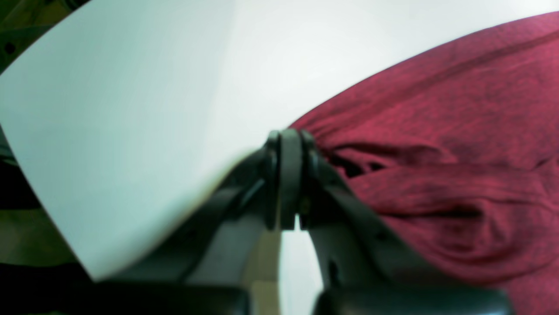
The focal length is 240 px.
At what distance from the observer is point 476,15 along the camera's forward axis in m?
0.161

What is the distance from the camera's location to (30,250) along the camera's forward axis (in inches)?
28.61

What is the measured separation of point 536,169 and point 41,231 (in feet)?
3.695

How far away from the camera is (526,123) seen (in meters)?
0.138

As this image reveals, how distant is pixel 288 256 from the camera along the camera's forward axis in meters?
0.115

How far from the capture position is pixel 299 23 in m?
0.154

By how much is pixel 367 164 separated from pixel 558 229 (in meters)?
0.106

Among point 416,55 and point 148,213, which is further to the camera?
point 416,55

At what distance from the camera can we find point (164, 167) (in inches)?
4.93

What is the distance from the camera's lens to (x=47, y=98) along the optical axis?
0.134 m

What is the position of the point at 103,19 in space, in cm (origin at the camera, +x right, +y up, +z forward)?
(-11.6, 8.9, 14.9)

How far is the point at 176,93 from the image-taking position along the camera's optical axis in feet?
0.450

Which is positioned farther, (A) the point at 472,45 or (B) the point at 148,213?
(A) the point at 472,45

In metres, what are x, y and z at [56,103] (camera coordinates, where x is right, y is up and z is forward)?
(-0.129, 0.032, 0.133)

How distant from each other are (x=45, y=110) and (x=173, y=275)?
0.486 ft

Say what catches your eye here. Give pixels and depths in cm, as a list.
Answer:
- t-shirt (458, 131): 13.5 cm

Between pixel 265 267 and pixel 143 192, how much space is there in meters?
0.073
